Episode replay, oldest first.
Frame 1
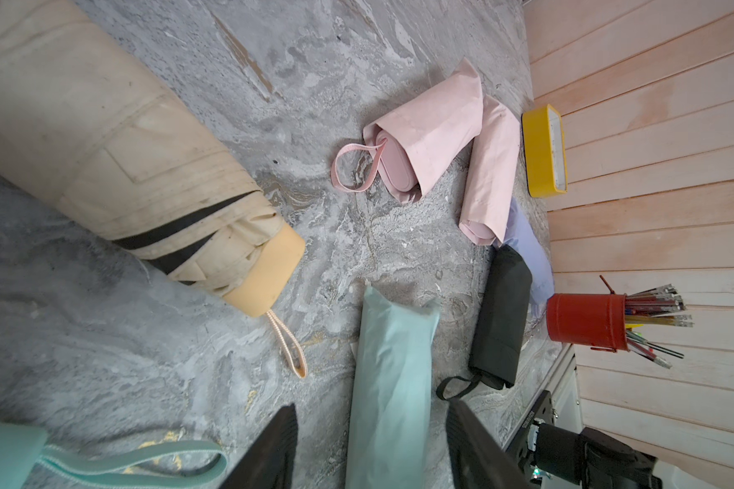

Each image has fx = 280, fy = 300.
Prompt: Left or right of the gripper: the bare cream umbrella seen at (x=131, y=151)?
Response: Left.

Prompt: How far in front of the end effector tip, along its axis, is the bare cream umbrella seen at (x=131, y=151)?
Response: Roughly 1.9 inches.

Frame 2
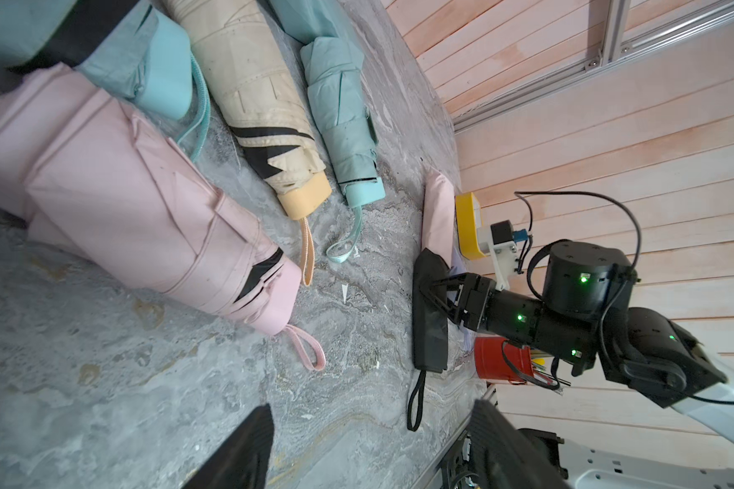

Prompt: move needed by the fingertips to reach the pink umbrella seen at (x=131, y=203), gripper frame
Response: 4.0 inches left / 2.1 inches up / 2.1 inches forward.

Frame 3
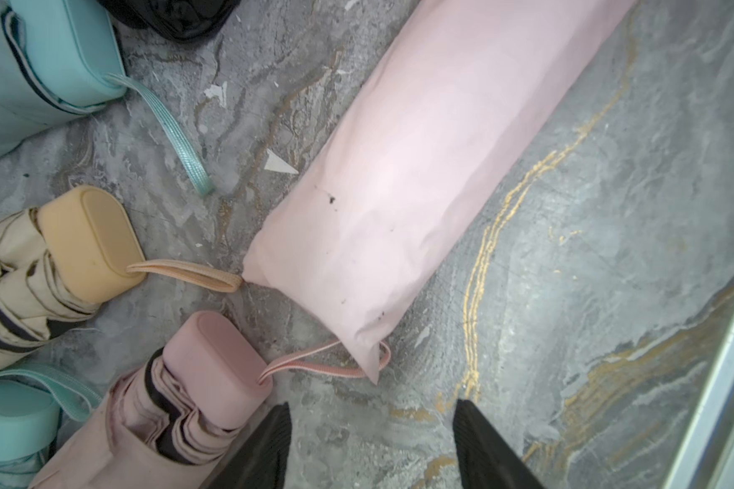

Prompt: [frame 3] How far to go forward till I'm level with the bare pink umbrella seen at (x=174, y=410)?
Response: Roughly 0.9 inches.

